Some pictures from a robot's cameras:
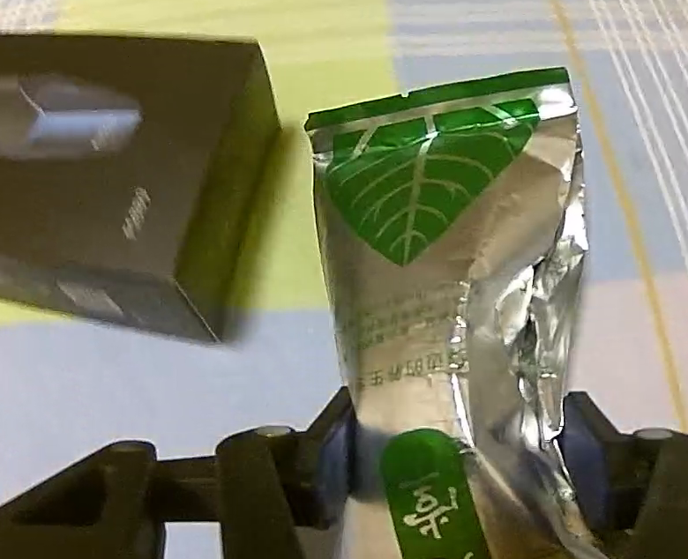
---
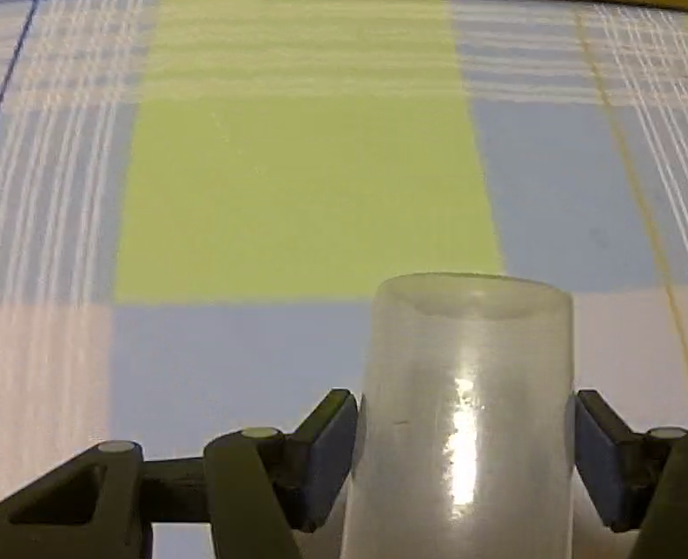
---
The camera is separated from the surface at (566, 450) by 12.5 cm.
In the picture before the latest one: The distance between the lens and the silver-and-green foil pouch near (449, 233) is 11.4 cm.
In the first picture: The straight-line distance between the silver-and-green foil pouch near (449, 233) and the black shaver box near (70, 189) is 11.0 cm.
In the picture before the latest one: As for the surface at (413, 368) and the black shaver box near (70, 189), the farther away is the black shaver box near (70, 189).
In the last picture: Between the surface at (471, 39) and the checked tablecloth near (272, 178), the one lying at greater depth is the surface at (471, 39).
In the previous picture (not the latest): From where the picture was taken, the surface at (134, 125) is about 17.4 cm away.
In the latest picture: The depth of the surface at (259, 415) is 22.1 cm.
